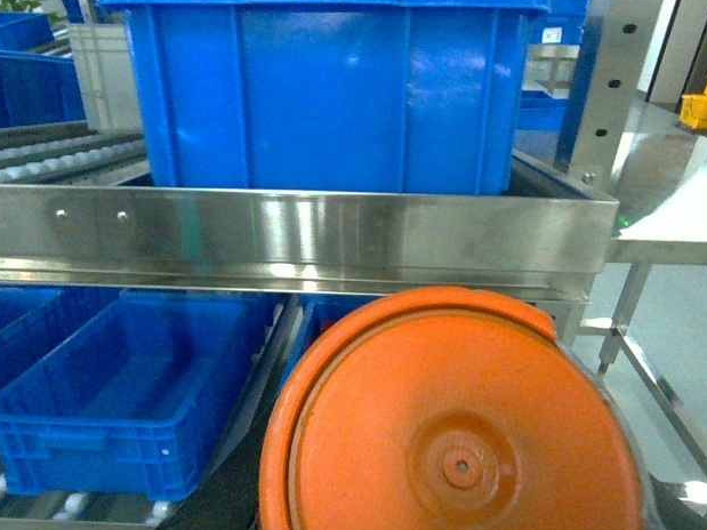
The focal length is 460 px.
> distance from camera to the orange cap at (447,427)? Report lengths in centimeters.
About 7.1 cm from the camera.
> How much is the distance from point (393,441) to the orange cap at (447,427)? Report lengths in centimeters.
0.9 cm
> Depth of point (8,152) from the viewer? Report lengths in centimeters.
Point (8,152) sits about 80.4 cm away.
